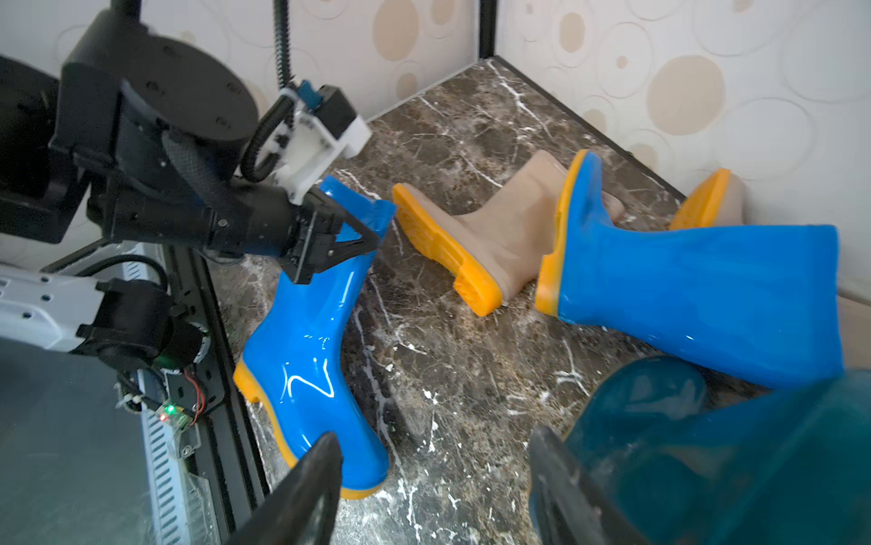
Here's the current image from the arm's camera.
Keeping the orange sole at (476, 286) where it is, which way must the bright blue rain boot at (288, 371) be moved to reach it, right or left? right
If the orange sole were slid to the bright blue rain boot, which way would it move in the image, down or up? down
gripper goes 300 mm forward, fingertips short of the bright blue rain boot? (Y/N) N
